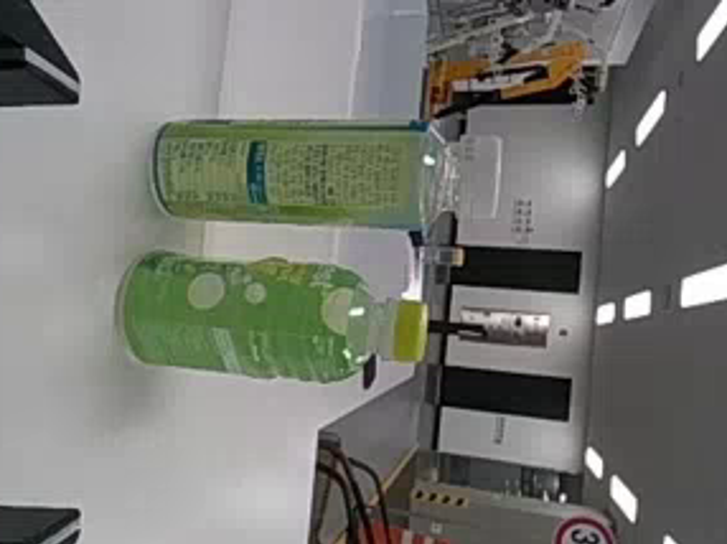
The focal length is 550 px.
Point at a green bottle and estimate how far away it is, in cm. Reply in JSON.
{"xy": [273, 319], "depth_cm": 23.7}
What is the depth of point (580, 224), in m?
6.874
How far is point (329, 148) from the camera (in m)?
0.246
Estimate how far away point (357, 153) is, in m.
0.247
